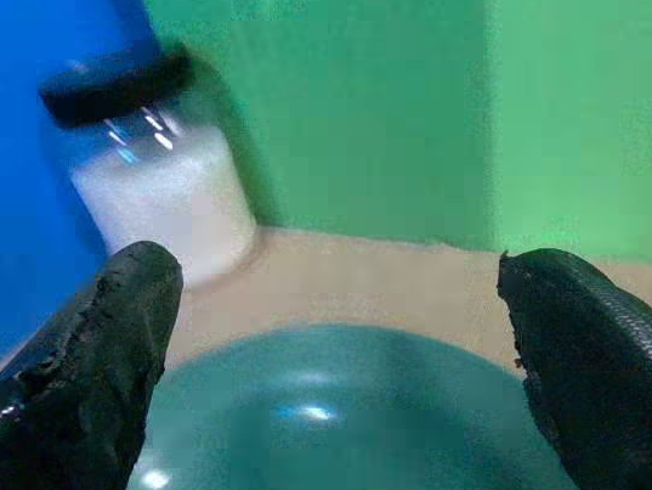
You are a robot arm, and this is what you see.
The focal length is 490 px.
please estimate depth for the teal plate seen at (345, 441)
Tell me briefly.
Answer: 20.8 cm, roughly.
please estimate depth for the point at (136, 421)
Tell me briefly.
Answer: 7.7 cm, roughly.
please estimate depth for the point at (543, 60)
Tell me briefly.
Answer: 23.0 cm, roughly.
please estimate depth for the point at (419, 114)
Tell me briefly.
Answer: 27.7 cm, roughly.
